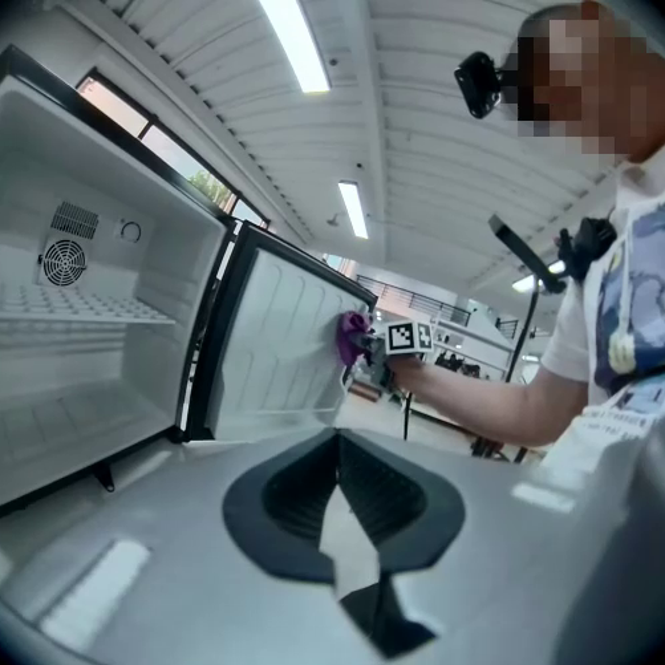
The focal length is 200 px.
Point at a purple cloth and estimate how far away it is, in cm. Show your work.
Pixel: (352, 327)
Edge pixels: (349, 367), (355, 313)
Span in pixels = √((355 − 349)² + (367 − 313)²) = 54 px
Actual span ≈ 13.8 cm
Distance = focal length × actual span / span in pixels = 200 × 13.8 / 54 = 51.1 cm
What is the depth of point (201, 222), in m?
0.28
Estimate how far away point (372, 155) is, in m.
1.41
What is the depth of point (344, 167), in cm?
190.1
